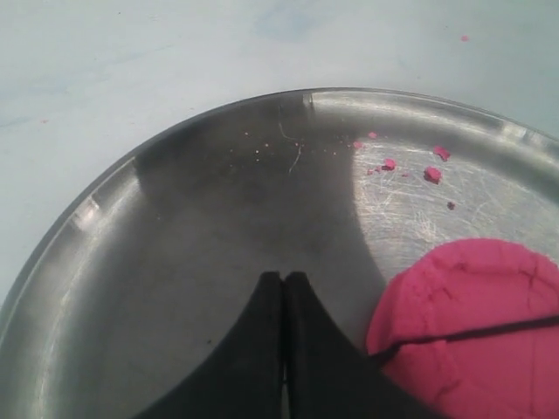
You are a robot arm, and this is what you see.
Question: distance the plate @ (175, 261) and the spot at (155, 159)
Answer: 4cm

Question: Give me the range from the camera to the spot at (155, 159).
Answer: 17cm

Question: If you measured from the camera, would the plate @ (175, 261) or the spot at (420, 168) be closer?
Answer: the plate @ (175, 261)

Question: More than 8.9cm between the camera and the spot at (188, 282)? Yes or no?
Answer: yes

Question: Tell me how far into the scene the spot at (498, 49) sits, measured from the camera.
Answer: 30cm

